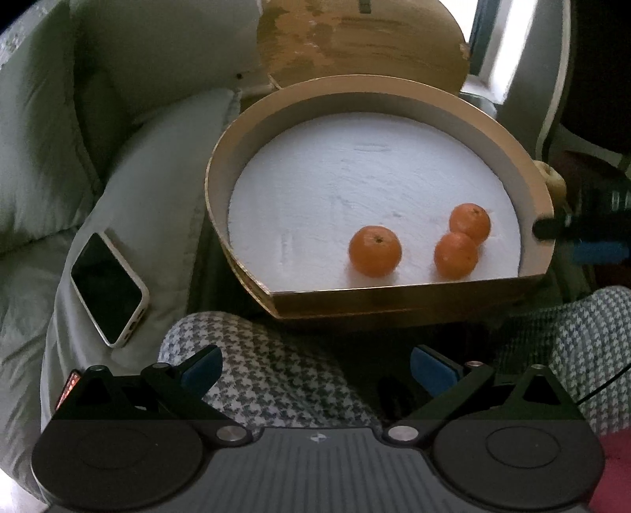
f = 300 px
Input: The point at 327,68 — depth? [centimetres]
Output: 38.1 cm.
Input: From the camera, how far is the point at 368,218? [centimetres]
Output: 30.4 cm.
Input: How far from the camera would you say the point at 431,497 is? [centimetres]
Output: 3.8 cm.
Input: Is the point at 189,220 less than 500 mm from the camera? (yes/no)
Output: Yes.
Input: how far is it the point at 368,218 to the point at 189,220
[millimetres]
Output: 212 mm.
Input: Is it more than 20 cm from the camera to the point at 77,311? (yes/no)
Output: Yes.
